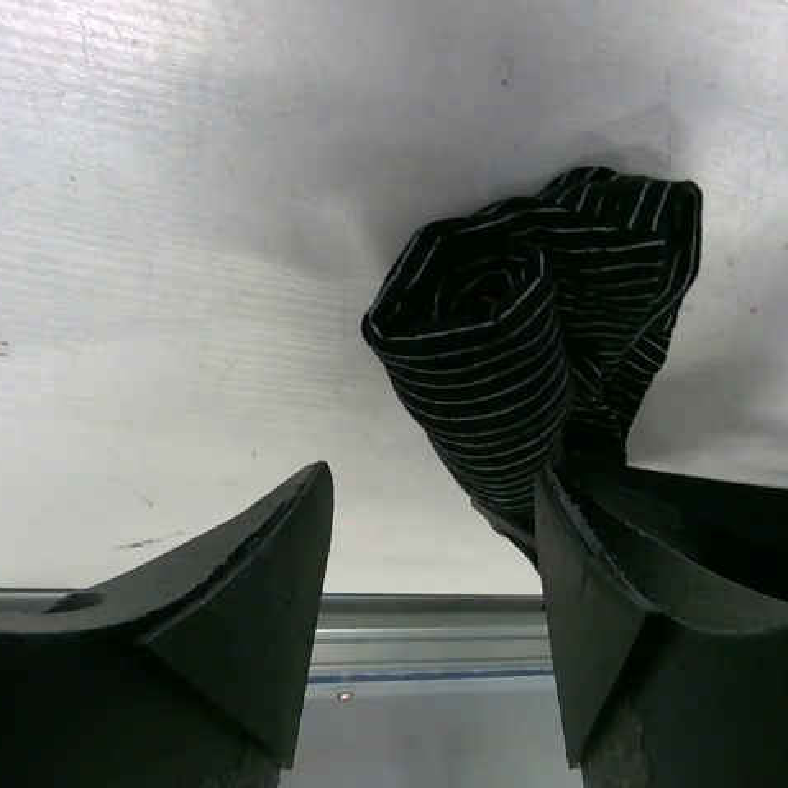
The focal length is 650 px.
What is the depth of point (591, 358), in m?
0.187
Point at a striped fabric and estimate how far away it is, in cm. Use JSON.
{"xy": [517, 327], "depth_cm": 15.3}
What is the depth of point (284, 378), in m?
0.207
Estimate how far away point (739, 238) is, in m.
0.195
